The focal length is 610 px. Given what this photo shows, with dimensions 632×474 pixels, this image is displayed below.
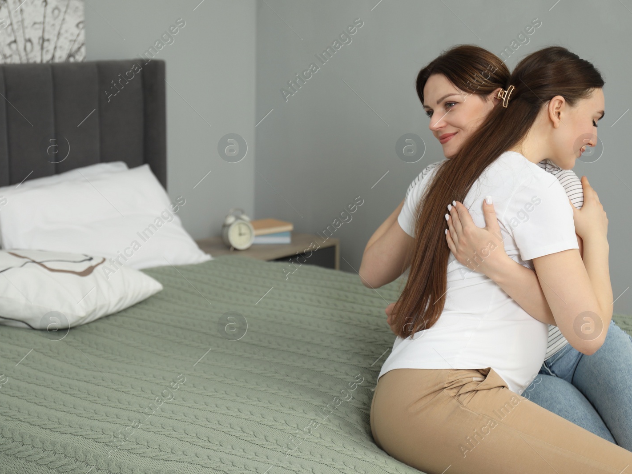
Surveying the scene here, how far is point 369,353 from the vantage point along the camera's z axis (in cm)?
153

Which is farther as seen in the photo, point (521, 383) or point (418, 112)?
point (418, 112)

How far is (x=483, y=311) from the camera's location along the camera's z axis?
3.47 feet

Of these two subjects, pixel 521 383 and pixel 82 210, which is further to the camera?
pixel 82 210

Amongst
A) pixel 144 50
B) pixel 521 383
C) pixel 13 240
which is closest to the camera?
pixel 521 383

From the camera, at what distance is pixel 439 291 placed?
110 cm

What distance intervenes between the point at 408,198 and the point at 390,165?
1849 millimetres

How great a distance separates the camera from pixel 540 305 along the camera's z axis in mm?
1034

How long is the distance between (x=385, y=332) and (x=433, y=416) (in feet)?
2.32

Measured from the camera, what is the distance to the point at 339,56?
3.16m

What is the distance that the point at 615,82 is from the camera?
243 centimetres

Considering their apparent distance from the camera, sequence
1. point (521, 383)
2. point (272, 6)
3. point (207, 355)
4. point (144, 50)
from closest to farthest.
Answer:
1. point (521, 383)
2. point (207, 355)
3. point (144, 50)
4. point (272, 6)

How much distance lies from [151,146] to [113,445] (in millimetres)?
1899

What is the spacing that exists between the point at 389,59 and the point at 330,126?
0.48 meters

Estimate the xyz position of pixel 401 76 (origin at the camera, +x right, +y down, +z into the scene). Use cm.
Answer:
(42, -79, 297)

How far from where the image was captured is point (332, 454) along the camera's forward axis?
1047 millimetres

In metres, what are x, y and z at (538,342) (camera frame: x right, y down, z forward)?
(0.40, 0.19, 1.09)

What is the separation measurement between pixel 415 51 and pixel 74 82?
154 cm

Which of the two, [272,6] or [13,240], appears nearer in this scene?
[13,240]

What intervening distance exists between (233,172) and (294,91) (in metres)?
0.57

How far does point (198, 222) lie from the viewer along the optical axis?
3.26m

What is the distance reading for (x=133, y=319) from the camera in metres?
1.77

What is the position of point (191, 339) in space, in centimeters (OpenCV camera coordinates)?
(-33, 27, 163)
